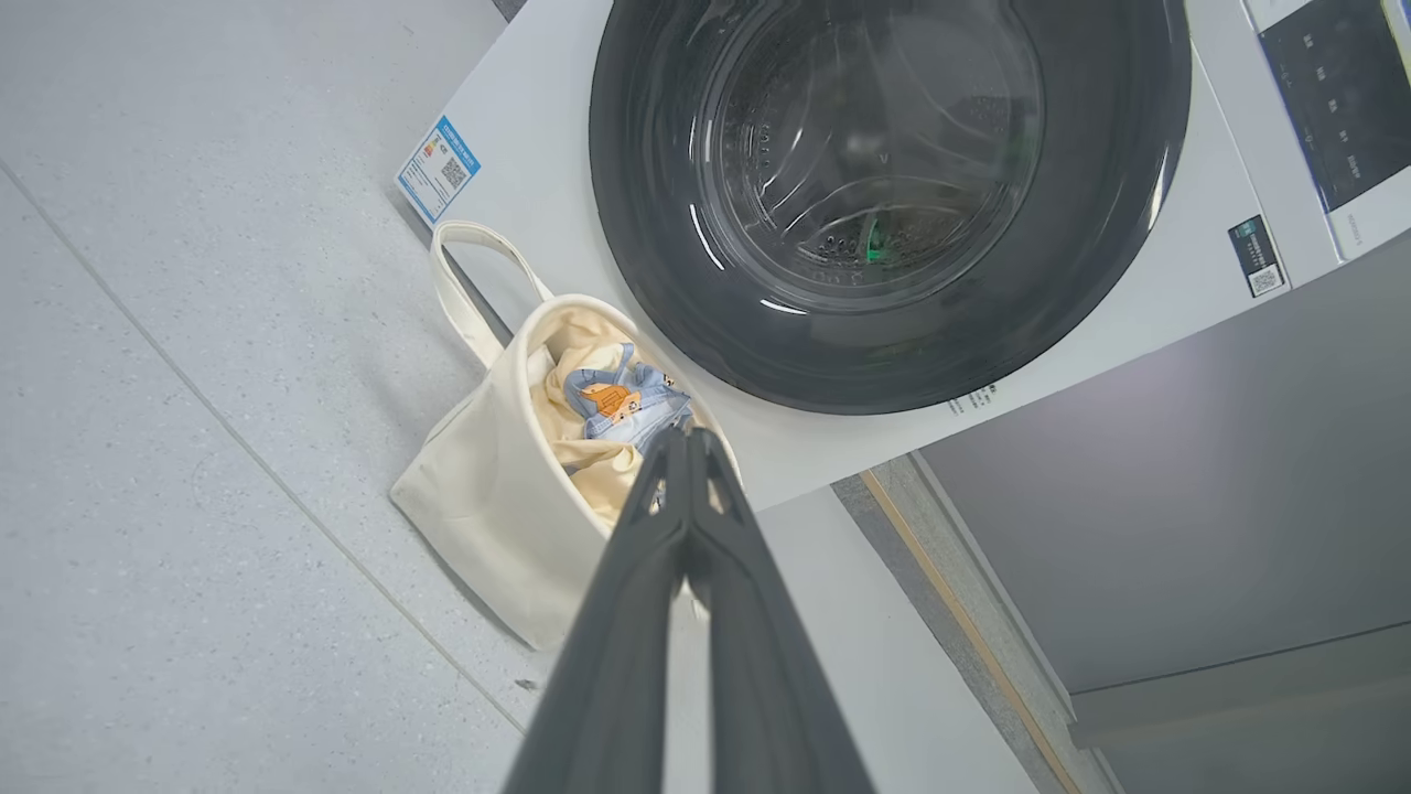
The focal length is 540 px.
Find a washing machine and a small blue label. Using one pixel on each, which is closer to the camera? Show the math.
Washing machine: pixel (918, 202), depth ≈ 50.5 cm
Small blue label: pixel (433, 178), depth ≈ 63.3 cm
Comparison: 50.5 < 63.3
Answer: washing machine
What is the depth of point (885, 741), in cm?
104.8
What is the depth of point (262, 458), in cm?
44.4
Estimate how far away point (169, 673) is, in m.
0.34
